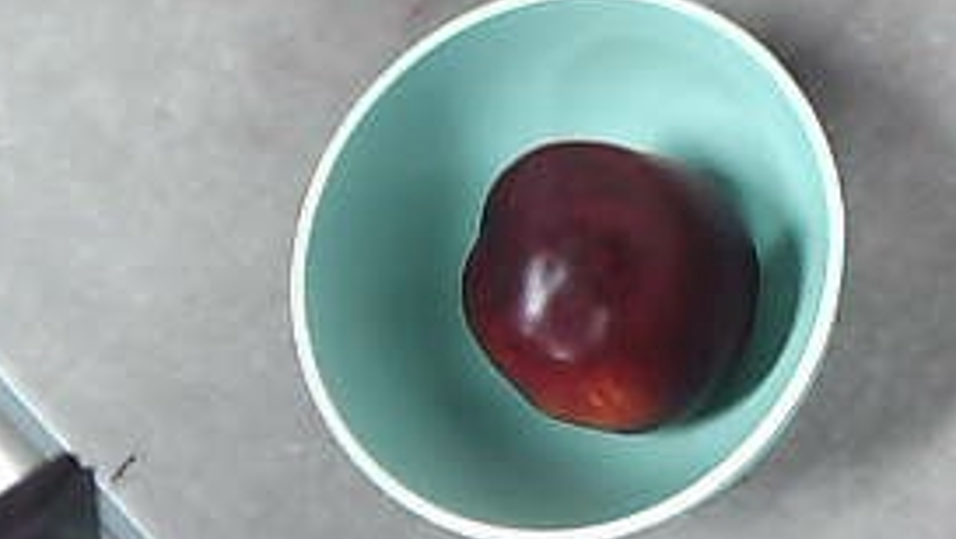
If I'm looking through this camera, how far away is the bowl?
14.1 inches
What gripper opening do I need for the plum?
2.4 inches
